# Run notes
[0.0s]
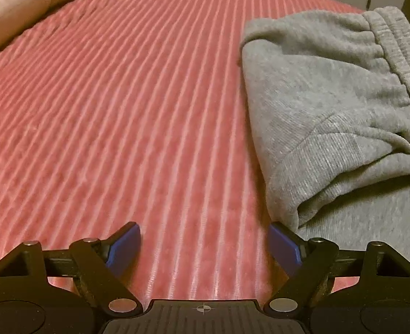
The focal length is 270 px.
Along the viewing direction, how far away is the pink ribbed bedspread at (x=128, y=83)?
about 9.2 inches
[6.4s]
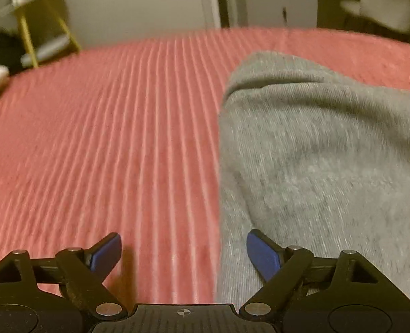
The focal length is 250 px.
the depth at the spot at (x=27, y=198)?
about 8.0 inches
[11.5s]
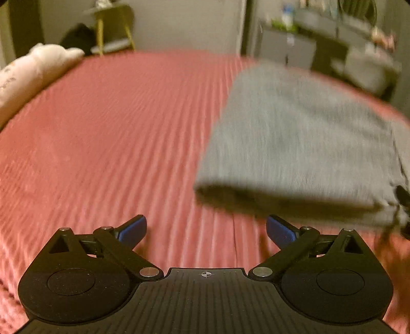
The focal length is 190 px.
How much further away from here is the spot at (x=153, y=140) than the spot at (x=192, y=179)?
about 1.4 inches
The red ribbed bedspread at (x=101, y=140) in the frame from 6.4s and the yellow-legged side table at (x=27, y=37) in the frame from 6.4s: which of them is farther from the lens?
the yellow-legged side table
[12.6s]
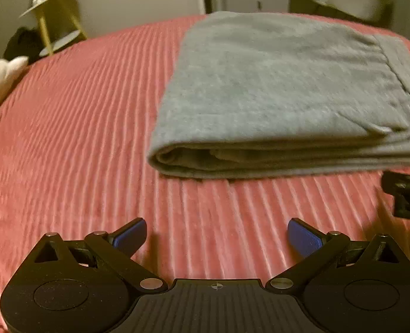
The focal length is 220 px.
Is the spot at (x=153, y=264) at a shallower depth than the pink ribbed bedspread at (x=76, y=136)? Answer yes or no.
yes
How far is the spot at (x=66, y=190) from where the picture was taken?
about 8.1 inches
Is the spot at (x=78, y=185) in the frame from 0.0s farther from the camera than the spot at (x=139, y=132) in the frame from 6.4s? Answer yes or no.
no
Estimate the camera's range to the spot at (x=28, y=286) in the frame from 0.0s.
about 2.5 inches
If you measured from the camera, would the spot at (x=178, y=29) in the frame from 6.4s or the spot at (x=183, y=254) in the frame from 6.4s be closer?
the spot at (x=183, y=254) in the frame from 6.4s
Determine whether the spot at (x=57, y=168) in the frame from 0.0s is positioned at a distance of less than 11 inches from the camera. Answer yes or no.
yes
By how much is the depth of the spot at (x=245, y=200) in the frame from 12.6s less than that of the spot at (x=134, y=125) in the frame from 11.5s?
3.3 inches
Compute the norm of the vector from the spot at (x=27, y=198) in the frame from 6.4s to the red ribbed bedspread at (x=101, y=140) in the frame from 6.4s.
about 3.9 inches
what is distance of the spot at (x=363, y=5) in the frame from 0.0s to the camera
about 42.2 inches
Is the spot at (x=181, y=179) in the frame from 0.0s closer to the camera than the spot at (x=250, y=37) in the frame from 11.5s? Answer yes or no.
yes
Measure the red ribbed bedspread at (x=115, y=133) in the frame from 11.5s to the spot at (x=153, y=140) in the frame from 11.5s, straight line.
about 2.4 inches
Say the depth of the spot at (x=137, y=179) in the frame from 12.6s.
about 8.0 inches
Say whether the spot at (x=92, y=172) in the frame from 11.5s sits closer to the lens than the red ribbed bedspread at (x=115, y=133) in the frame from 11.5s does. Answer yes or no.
yes
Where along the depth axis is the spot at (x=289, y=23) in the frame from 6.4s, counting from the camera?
about 45.8 inches
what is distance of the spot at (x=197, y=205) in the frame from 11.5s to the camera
about 7.6 inches
